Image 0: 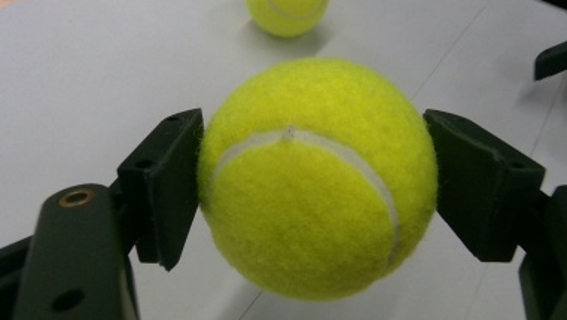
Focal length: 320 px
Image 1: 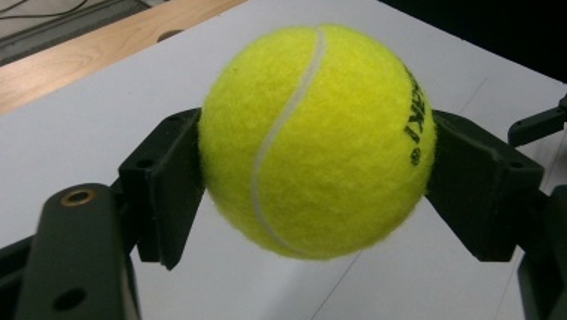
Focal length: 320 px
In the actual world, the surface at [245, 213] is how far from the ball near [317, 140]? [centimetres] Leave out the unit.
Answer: 3.0
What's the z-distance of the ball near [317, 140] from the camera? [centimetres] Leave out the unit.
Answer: 7.6
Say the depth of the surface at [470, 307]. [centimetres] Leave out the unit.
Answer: 21.1
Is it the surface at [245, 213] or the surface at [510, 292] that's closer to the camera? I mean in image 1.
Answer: surface at [245, 213]
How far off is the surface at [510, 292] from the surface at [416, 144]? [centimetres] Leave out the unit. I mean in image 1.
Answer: 20.6
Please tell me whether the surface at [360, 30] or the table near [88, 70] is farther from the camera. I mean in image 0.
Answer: surface at [360, 30]
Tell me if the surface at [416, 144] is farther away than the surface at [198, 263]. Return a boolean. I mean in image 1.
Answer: false
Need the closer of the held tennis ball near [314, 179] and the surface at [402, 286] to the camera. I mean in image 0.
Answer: held tennis ball near [314, 179]
